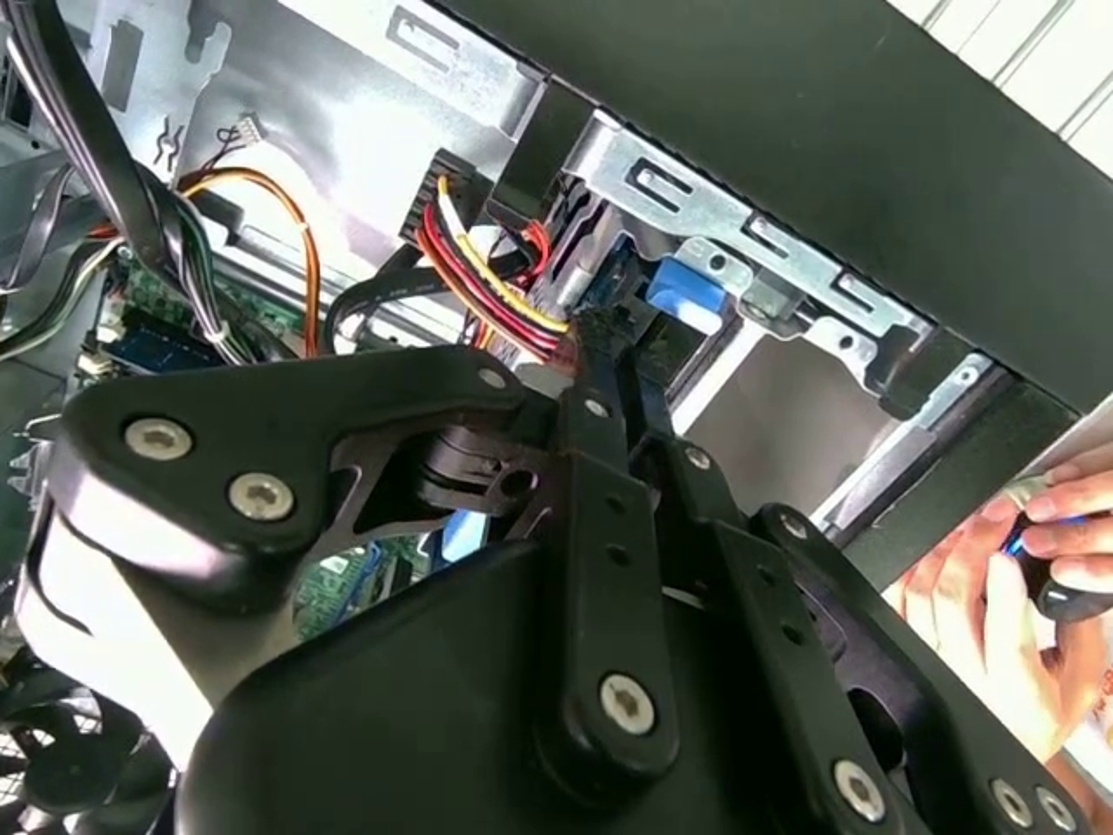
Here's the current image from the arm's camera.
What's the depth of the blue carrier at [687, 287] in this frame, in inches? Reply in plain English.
The range from the camera to the blue carrier at [687, 287] is 6 inches.
